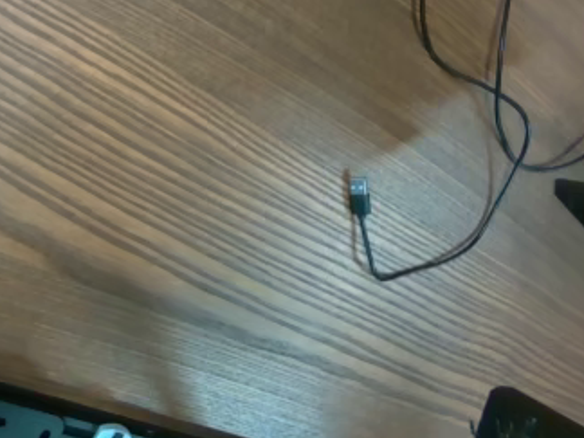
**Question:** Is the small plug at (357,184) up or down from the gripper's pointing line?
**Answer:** Down.

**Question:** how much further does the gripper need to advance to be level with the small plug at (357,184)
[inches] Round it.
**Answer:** Around 13 inches.

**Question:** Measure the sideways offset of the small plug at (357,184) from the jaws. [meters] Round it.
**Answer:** Right by 0.11 meters.

